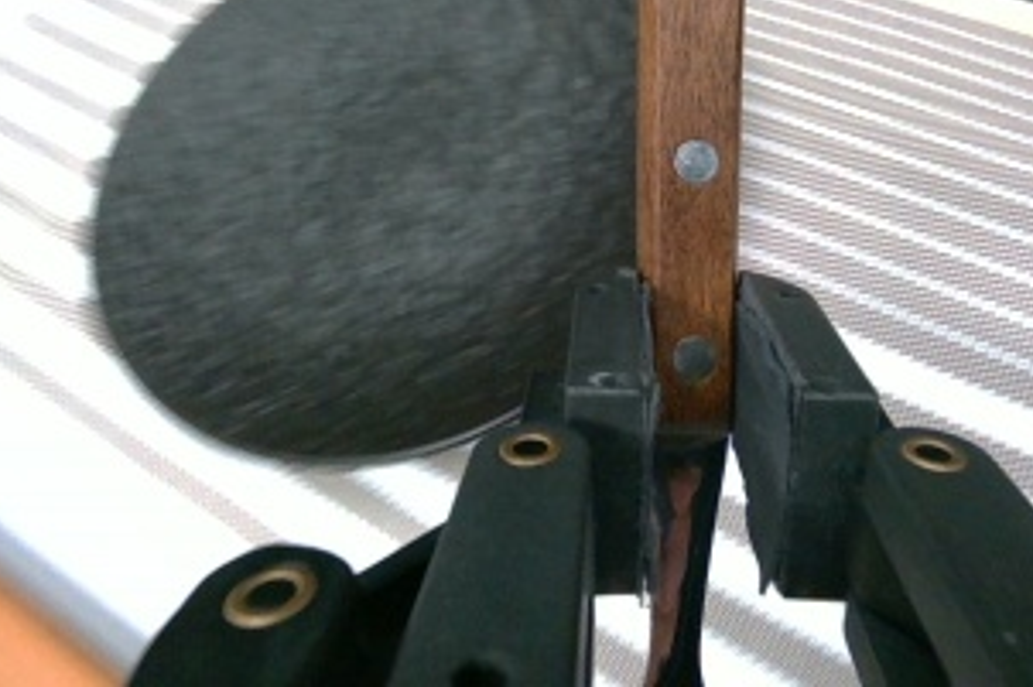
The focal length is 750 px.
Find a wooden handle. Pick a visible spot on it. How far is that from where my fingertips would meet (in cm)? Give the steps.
Where the fingertips would meet: pixel (673, 319), depth ≈ 11.2 cm
Wooden handle: pixel (668, 100), depth ≈ 8.8 cm
Ahead = object depth - fingertip depth = 8.8 - 11.2 = -2.4 cm
Right of the fingertips ≈ -0.2 cm
Down from the fingertips ≈ -2.7 cm
Total distance = sqrt(ahead^2 + right^2 + down^2) = sqrt((-2.4)^2 + (-0.2)^2 + (-2.7)^2) = 3.6 cm
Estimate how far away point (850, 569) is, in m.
0.073
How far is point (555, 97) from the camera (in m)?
0.257
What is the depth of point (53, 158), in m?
0.293
